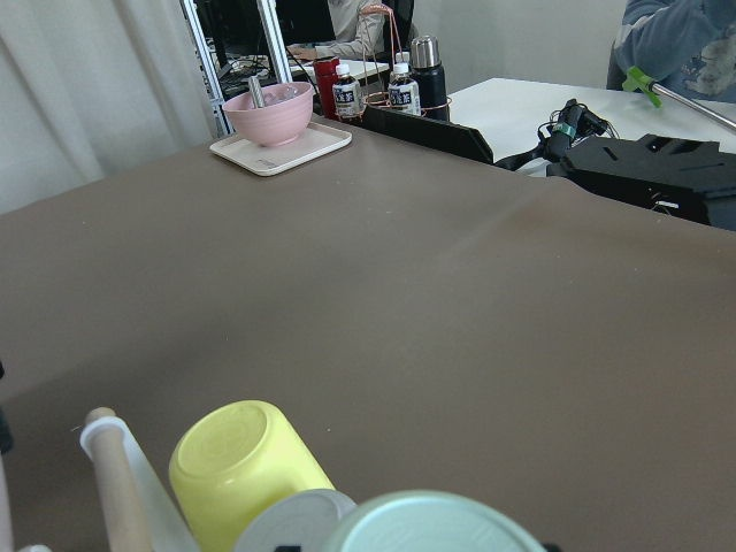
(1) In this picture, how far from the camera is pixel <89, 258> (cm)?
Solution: 84.4 centimeters
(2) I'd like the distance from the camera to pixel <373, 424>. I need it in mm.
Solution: 449 millimeters
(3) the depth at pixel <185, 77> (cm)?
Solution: 174.7 centimeters
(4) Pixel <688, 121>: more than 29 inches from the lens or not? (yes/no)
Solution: yes
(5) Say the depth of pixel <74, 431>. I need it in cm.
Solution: 50.8 centimeters
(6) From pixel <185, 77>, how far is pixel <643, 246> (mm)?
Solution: 1594 millimeters
